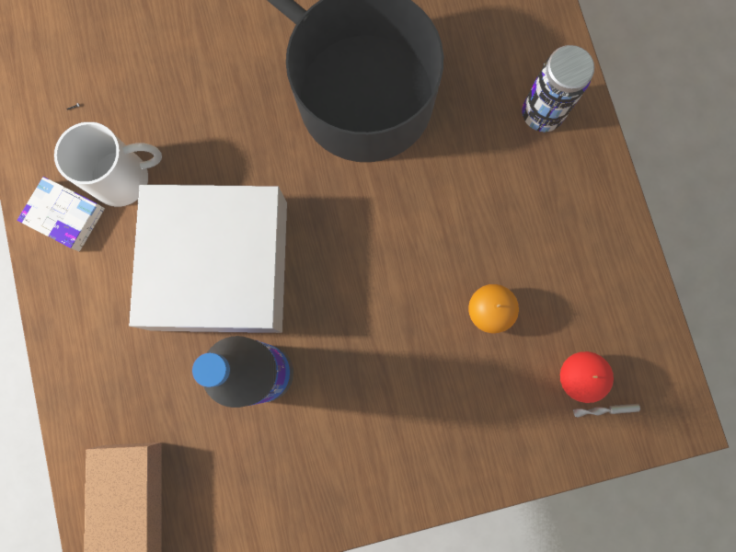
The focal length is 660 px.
Looking at this photo, what's the depth of point (99, 16)? In centimetres, please. Answer in JSON.
=> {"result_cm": 97.3}
So how far is the box seen at (61, 213) from point (156, 534)? In centimetres, please. Answer in JSON.
=> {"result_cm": 44.3}
which is nearer, point (362, 157) or the bottle seen at (244, 372)
Answer in JSON.
=> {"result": "bottle seen at (244, 372)"}
what depth is the mug seen at (97, 155) at
In centimetres, please. Answer in JSON.
=> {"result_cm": 92.0}
What's the length of the vector from the pot seen at (363, 74) to the mug seen at (97, 155)? In centimetres, please. Answer in JSON.
=> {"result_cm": 39.3}
how about the box seen at (61, 213), is it farther than 60 centimetres from the camera
Answer in JSON.
=> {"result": true}
Please report the distance between the lens and point (350, 470). In centimetres, please. Answer in JSON.
=> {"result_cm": 86.7}
